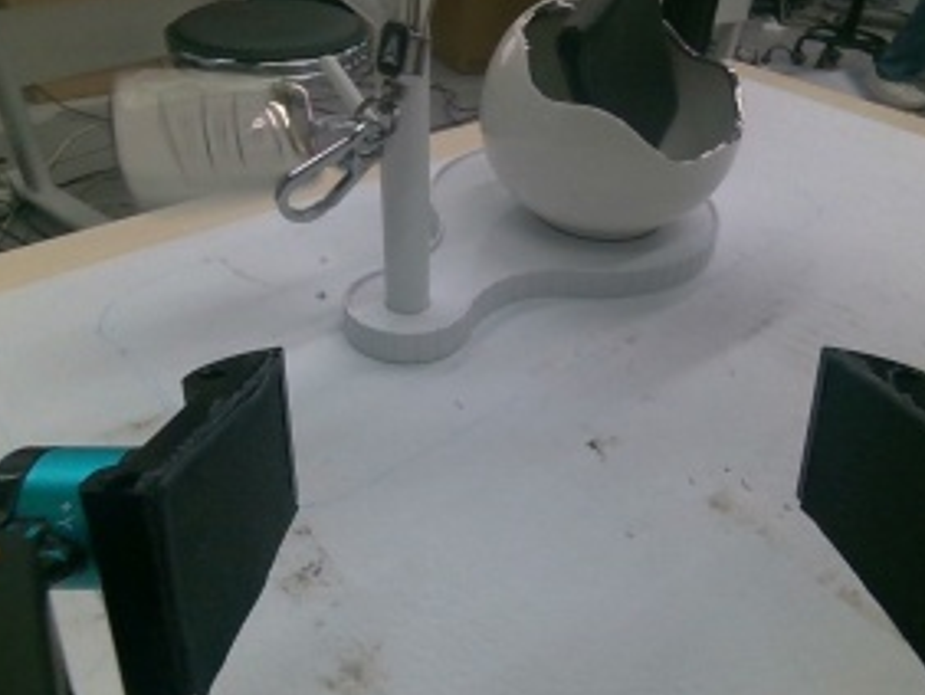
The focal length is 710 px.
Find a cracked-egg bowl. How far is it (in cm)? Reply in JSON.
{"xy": [611, 139], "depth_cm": 31.8}
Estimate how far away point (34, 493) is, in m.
0.076
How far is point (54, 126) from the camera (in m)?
2.031
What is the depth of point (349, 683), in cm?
20.4
